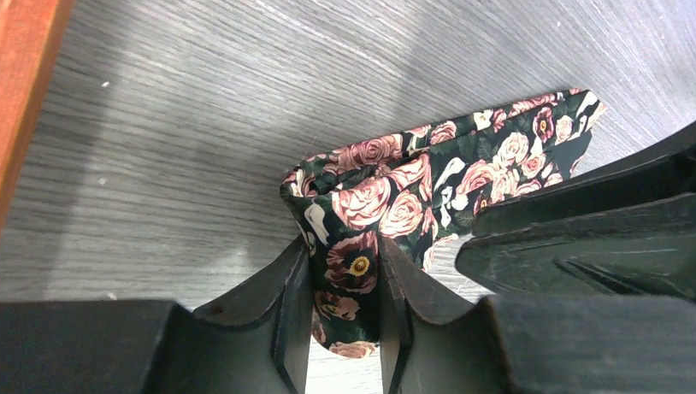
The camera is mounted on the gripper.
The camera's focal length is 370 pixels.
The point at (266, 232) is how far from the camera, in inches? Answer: 6.1 in or so.
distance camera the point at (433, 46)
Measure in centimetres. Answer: It's roughly 18.0 cm from the lens.
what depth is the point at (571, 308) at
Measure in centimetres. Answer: Depth: 3.3 cm.
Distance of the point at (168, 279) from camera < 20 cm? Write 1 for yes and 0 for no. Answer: 1
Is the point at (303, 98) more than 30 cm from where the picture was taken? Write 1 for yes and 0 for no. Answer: 0
